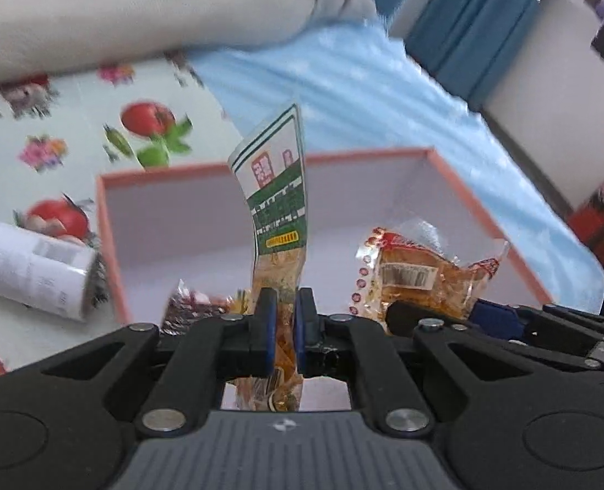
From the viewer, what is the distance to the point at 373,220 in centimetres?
47.7

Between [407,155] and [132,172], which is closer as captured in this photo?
[132,172]

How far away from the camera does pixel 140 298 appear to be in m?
0.329

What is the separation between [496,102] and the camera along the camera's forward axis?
6.881ft

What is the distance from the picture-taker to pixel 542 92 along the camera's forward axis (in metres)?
1.858

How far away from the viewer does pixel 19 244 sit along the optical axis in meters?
0.258

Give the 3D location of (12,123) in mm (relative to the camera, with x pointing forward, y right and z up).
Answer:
(373, -334, 132)

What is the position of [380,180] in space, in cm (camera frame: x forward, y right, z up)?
(41.9, 8.2, 6.7)

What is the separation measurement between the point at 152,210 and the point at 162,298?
8.3 cm

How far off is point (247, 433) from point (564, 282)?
25.99 inches

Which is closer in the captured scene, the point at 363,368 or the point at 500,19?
the point at 363,368

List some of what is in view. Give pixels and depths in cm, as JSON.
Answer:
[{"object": "white roll", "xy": [12, 258], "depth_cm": 25.1}, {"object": "pink-rimmed box", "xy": [191, 232], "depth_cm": 34.3}, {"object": "green-and-white snack packet", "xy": [279, 209], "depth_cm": 15.3}]

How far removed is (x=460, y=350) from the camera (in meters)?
0.093

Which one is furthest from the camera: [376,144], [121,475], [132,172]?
[376,144]

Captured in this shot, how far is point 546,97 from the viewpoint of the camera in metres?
1.846

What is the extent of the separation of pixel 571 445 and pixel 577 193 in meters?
2.367

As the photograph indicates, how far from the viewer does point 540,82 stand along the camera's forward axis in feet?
6.042

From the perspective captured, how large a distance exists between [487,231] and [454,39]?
2107 mm
